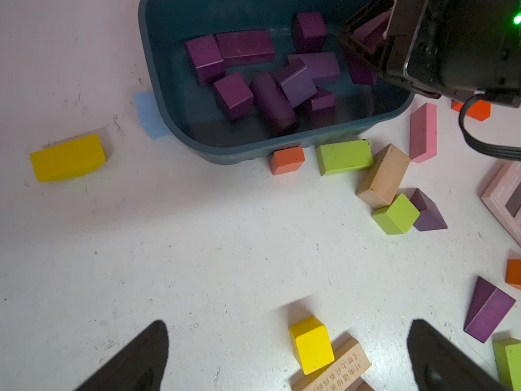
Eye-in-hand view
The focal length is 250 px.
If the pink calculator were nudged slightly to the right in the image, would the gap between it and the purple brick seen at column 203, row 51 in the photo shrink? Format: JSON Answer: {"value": "no"}
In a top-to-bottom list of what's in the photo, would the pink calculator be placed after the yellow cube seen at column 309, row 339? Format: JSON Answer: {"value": "no"}
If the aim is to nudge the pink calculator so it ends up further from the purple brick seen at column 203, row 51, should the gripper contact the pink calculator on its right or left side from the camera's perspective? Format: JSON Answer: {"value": "left"}
